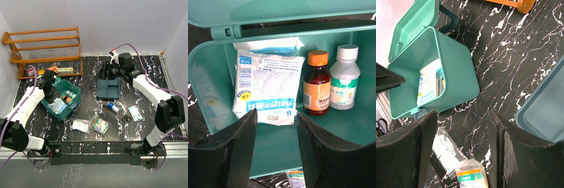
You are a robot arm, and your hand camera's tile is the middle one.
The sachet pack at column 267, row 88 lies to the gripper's left.
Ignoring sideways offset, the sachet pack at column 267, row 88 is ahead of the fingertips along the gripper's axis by 7 cm.
